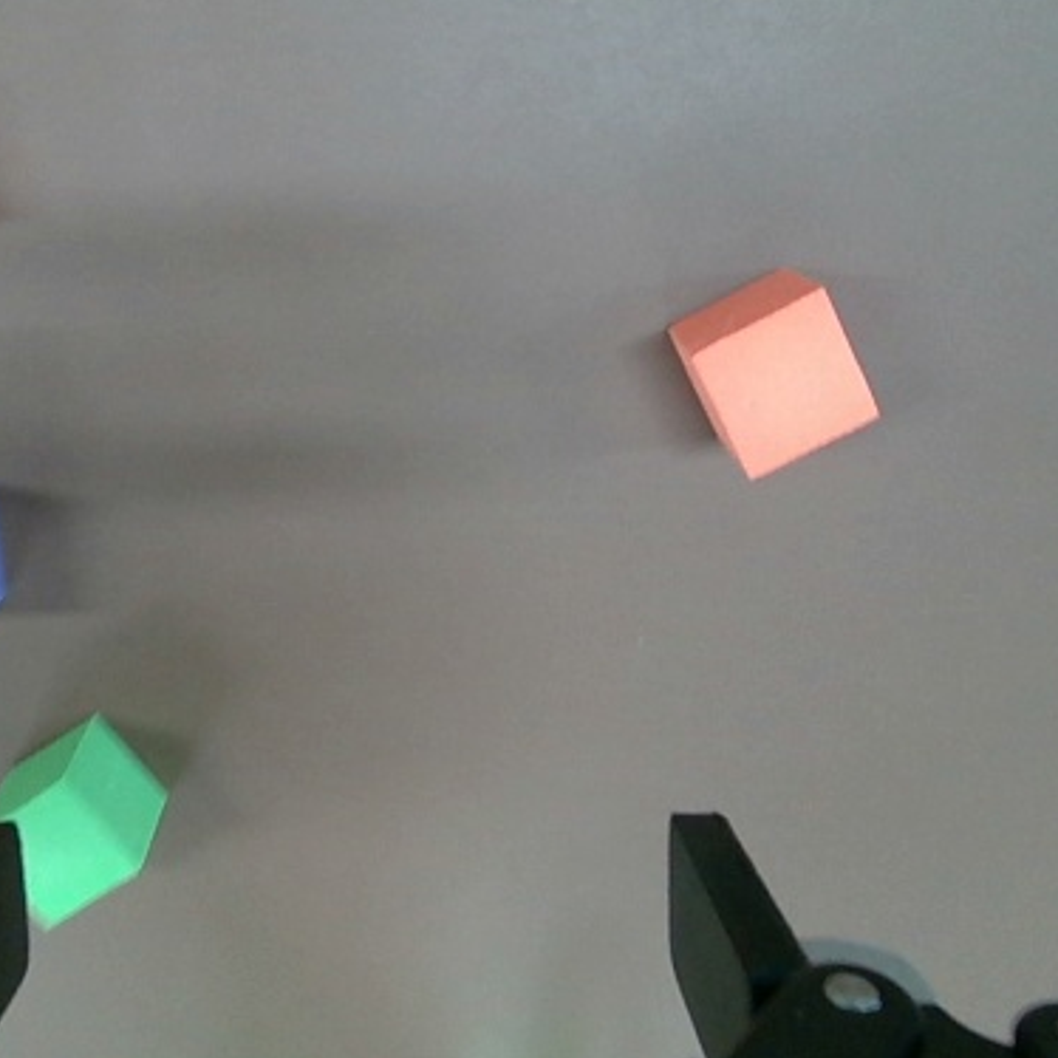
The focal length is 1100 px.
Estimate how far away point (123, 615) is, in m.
0.554
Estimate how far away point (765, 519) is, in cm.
53.5
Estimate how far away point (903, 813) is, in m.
0.584
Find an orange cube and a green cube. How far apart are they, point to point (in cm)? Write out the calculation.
Orange cube: pixel (768, 355), depth ≈ 45.0 cm
Green cube: pixel (83, 801), depth ≈ 51.8 cm
Gap in the image plane ≈ 36.7 cm
Depth gap = 51.8 - 45.0 = 6.8 cm
Straight-line distance = √(gap in the image plane² + depth gap²) = √(36.7² + 6.8²) = 37.3 cm
